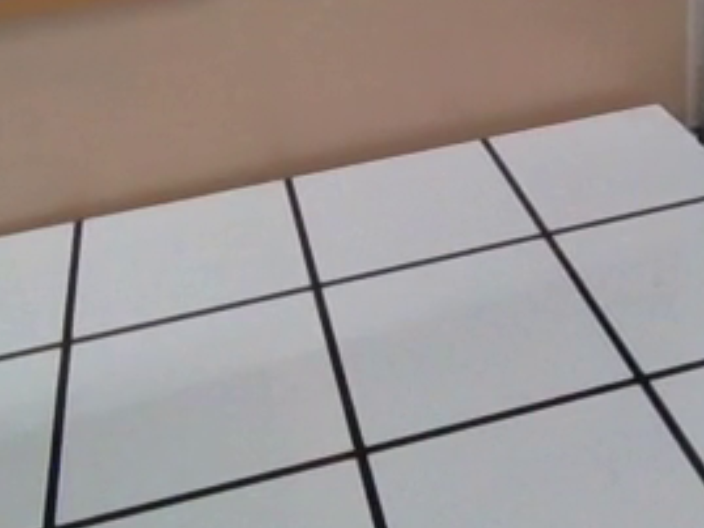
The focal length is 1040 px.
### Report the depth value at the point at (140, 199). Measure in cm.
Somewhere near 51.6 cm.

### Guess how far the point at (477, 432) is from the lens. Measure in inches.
About 13.7 in.

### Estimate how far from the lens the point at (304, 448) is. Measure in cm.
35.5 cm, roughly.

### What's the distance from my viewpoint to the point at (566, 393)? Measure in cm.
35.7 cm or so.

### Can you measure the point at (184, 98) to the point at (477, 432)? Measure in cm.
That's roughly 23.1 cm.

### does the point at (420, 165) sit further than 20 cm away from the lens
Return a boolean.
true

